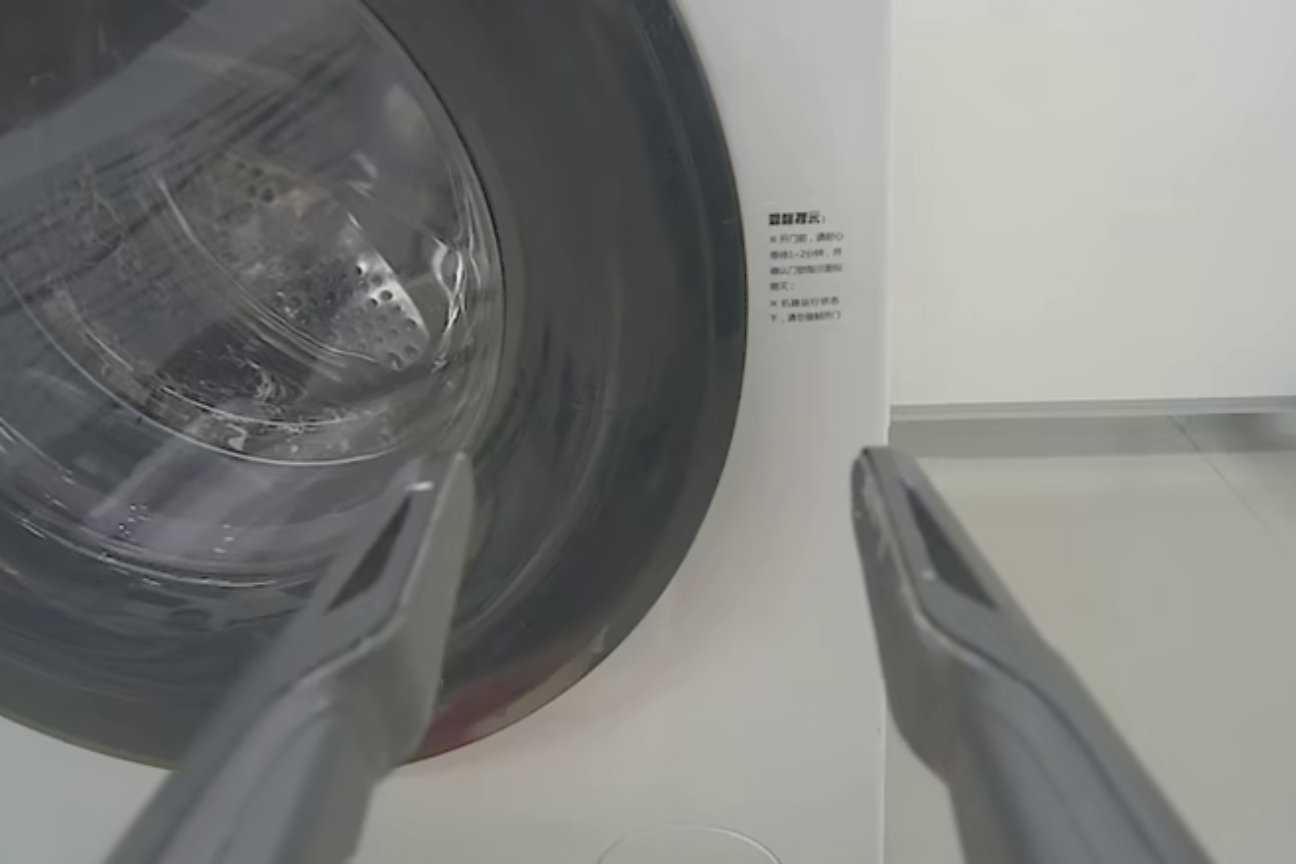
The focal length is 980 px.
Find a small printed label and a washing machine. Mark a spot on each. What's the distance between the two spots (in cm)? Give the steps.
Small printed label: at (802, 239), depth: about 38.9 cm
Washing machine: at (164, 77), depth: about 39.6 cm
Difference across the image: about 27.0 cm
Depth difference = 39.6 - 38.9 = 0.7 cm
Distance = sqrt(difference across the image^2 + depth difference^2) = sqrt(27.0^2 + 0.7^2) = 27.0 cm
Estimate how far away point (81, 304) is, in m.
0.455
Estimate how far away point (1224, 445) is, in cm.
113.1
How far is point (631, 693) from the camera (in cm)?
49.3
